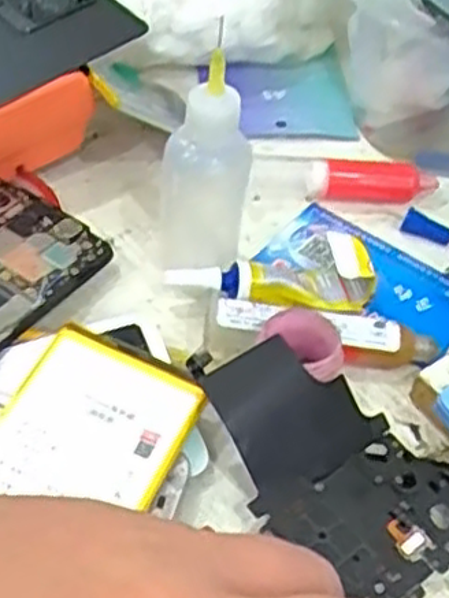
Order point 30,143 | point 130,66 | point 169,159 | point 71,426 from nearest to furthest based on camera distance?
1. point 71,426
2. point 169,159
3. point 30,143
4. point 130,66

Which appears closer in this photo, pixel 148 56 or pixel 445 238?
pixel 445 238

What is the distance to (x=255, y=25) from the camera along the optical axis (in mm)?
456

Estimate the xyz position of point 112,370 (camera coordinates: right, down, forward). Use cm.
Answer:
(-4.0, 2.5, 31.2)

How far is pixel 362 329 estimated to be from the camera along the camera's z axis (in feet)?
1.123

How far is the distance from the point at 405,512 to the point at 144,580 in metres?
0.163

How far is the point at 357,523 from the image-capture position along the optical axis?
297 mm

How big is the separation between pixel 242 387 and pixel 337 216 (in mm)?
136

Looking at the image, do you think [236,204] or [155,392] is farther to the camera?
[236,204]

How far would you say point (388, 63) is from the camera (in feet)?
1.339

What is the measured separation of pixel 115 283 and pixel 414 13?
166mm

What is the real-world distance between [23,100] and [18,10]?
66 mm

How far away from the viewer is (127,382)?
1.018 ft

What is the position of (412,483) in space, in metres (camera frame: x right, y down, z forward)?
(0.065, 0.064, 0.310)

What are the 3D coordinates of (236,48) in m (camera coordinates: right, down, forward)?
(0.006, -0.130, 0.458)

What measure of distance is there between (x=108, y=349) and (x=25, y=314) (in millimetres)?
40

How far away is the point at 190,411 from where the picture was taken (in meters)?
0.306

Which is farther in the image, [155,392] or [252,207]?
[252,207]

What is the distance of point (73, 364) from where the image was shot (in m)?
0.313

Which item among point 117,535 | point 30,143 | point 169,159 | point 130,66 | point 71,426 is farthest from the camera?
point 130,66

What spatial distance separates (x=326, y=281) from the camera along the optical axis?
0.376m

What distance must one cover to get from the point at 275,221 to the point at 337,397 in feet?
0.398

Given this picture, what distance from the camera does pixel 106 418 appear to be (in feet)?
0.994
